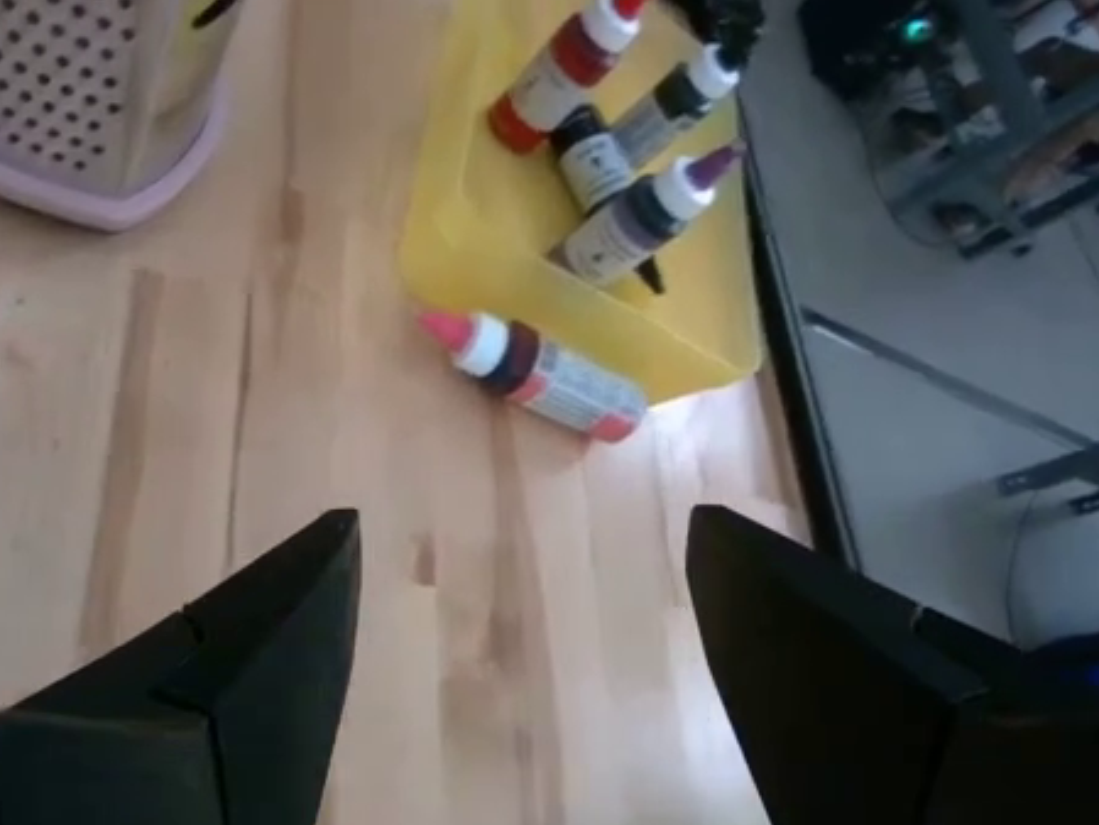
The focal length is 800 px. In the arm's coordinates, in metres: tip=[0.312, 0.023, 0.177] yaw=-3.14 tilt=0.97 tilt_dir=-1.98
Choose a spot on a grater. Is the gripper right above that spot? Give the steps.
Grater: pixel (35, 82)
Going straight down, the gripper lands at: (196, 720)
Gap right in the image ≈ -0.094 m
Gap up in the image ≈ 0.171 m
Image right, in the arm's axes = (cos(yaw), sin(yaw)) = (cos(-3.14), sin(-3.14)) = (-1.000, -0.002)
Image up, in the arm's axes = (-sin(yaw), cos(yaw)) = (0.002, -1.000)
Move = gap right · image right + gap up · image up = -0.094 · (-1.000, -0.002) + 0.171 · (0.002, -1.000) = (0.094, -0.171) m
Goal = tip + move = (0.312, 0.023) + (0.094, -0.171) = (0.406, -0.148) m
Distance to move = √(0.094² + (-0.171)²) = 0.195 m
Lined up (within 0.02 m)? 0.195 ≥ 0.02, so no
